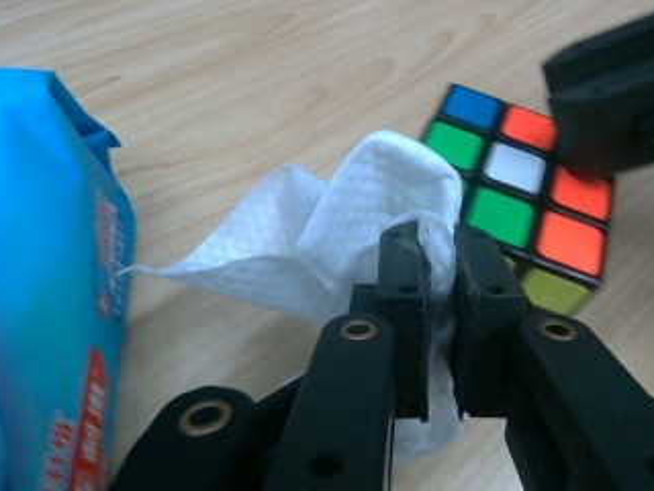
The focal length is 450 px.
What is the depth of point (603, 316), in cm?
16.4
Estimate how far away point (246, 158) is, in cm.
18.7
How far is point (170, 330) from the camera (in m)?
0.143
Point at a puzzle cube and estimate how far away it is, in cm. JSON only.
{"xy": [542, 209], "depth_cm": 11.4}
